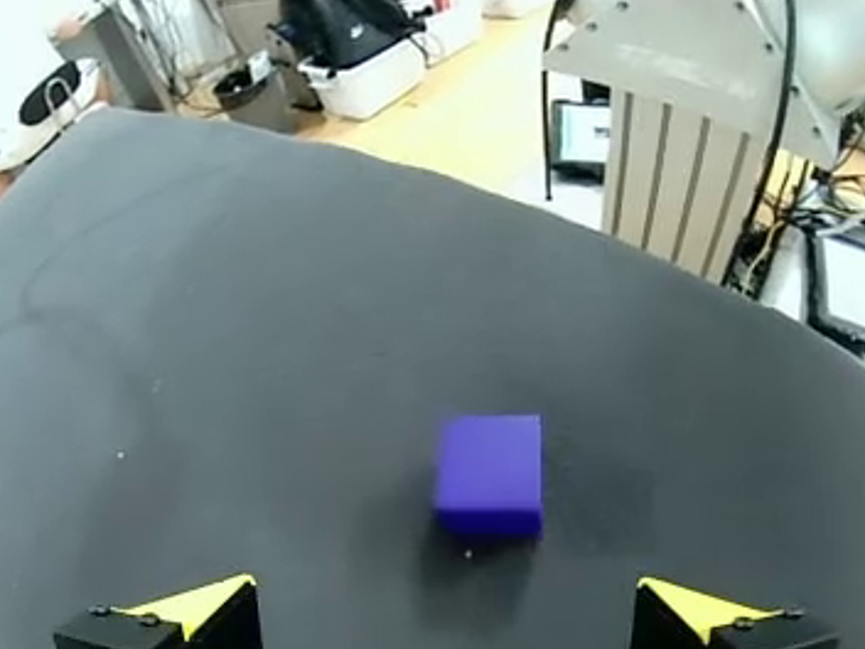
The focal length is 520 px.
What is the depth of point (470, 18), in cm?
174.6
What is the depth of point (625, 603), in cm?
15.0
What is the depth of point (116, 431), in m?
0.216
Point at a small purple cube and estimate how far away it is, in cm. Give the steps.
Location: (487, 453)
Edges: (438, 478), (539, 478)
Size in pixels = 539 - 438 = 101 px
Actual size ~ 2.9 cm
Depth = focal length * actual size / size in pixels = 520 * 2.9 / 101 = 14.9 cm
